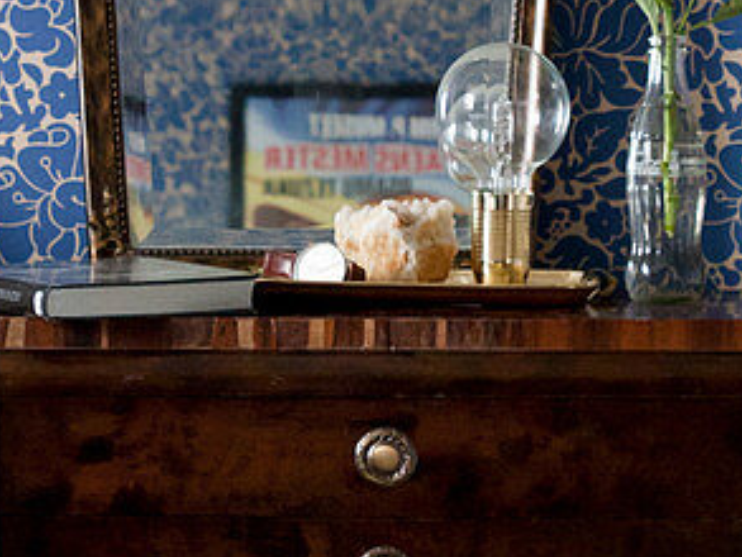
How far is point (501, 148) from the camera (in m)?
1.904
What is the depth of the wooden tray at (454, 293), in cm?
176.8
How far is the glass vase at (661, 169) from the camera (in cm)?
193.9
